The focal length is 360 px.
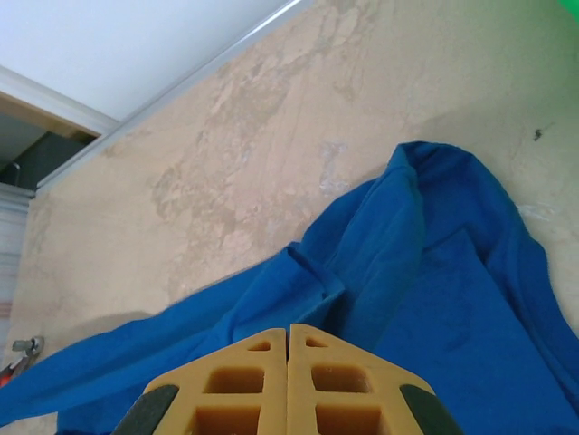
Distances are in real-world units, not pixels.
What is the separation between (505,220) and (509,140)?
6.5cm

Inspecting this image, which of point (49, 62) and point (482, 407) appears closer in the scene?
point (482, 407)

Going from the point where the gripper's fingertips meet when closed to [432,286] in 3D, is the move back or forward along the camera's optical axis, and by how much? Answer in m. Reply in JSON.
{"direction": "forward", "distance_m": 0.156}

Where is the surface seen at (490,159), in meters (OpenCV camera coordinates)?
(0.148, -0.041, 0.258)

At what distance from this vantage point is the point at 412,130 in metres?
0.299

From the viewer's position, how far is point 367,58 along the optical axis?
1.130 feet

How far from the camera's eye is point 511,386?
213 millimetres

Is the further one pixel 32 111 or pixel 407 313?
pixel 32 111

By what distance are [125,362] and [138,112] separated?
388 mm

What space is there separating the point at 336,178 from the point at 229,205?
5.42 inches

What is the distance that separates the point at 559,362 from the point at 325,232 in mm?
176

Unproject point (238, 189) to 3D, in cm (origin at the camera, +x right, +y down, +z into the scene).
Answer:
(-5.6, -2.9, 40.5)

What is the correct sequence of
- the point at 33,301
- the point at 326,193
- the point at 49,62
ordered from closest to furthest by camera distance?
the point at 326,193
the point at 49,62
the point at 33,301

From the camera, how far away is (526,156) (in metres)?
0.245

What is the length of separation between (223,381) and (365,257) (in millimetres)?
197

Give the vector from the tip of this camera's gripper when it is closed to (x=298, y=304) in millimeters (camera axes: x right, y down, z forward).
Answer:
(8, 37, 193)

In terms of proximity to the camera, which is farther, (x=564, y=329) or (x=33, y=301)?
(x=33, y=301)

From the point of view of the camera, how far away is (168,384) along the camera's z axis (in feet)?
0.210

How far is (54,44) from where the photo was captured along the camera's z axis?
21.42 inches

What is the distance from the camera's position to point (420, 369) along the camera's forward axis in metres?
0.242

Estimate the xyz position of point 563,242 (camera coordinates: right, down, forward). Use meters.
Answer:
(0.174, 0.017, 0.222)

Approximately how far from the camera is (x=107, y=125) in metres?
0.740

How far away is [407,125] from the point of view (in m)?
0.303

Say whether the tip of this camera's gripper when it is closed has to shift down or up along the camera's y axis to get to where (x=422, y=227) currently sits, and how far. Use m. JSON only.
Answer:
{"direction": "up", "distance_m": 0.025}

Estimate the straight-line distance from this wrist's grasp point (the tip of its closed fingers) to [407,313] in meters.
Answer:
0.187

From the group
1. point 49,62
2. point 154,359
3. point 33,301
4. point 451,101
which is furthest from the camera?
point 33,301

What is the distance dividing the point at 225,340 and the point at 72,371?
0.268 m
